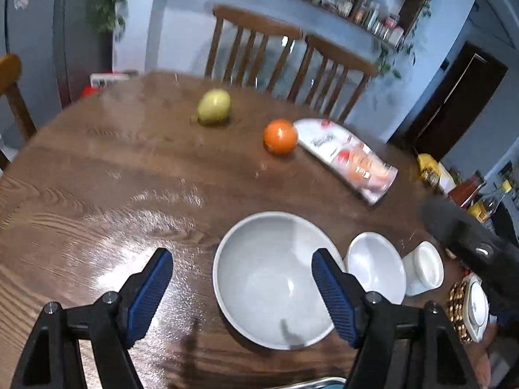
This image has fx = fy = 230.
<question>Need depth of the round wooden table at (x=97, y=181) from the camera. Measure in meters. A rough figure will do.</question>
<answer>~0.25 meters</answer>
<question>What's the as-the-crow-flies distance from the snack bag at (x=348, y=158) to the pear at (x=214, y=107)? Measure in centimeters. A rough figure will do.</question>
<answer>~25 centimeters</answer>
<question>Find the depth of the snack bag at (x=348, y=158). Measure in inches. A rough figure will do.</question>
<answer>~15 inches</answer>
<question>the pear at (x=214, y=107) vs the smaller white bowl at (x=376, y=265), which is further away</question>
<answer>The pear</answer>
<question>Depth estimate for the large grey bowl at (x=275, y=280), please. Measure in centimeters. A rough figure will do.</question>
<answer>~24 centimeters</answer>
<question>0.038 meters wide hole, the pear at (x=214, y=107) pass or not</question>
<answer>No</answer>
